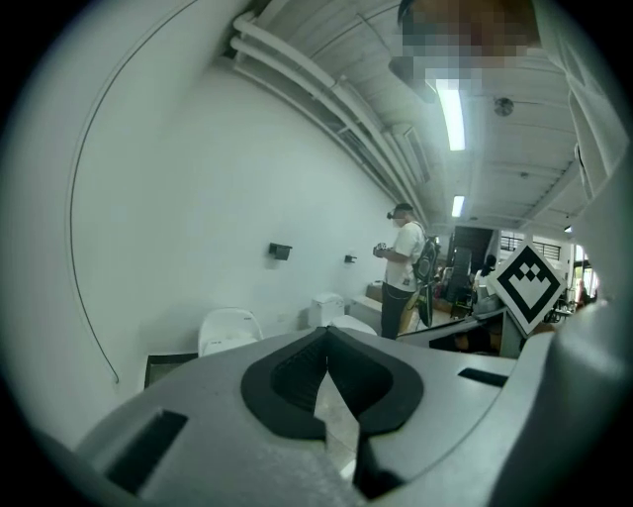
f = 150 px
[INFO] the surface at (196,265) distance to camera: 89cm
[INFO] dist the surface at (332,138) to the surface at (337,150): 16cm
[INFO] the surface at (398,134) camera distance: 140cm
[INFO] farther from camera (the surface at (286,258) vs the surface at (232,176)): the surface at (286,258)
